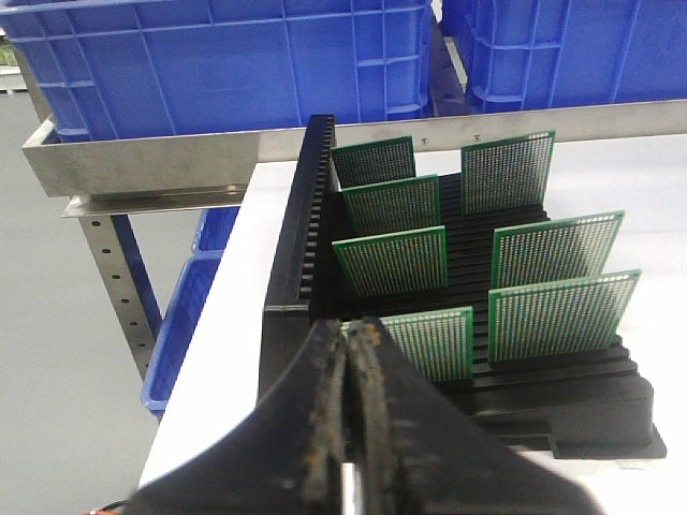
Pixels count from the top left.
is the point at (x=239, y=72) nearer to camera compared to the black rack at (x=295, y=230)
No
